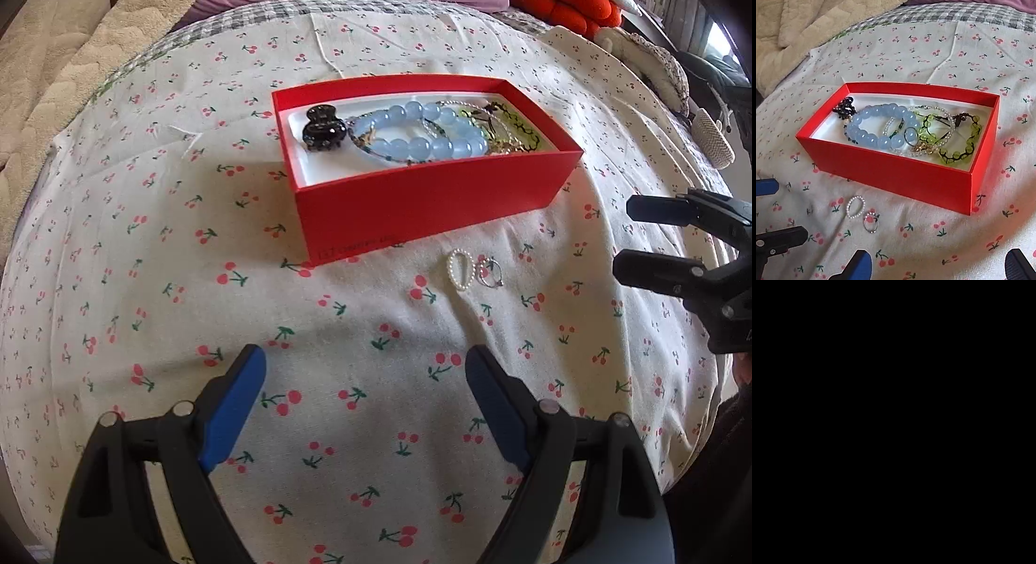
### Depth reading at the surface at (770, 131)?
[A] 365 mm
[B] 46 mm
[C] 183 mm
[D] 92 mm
A

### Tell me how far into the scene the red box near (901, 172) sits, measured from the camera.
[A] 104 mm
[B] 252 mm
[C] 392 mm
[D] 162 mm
D

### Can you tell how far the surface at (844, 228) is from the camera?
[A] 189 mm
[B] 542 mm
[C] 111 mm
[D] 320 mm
A

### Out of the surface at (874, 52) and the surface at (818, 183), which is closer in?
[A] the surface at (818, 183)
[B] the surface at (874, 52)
A

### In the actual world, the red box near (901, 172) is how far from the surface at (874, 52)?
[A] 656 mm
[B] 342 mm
B

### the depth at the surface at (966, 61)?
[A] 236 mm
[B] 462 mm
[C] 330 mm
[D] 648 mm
C

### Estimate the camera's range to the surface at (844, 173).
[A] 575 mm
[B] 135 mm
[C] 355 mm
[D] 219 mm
D

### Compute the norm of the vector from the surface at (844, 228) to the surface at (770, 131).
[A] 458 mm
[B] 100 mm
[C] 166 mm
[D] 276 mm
D

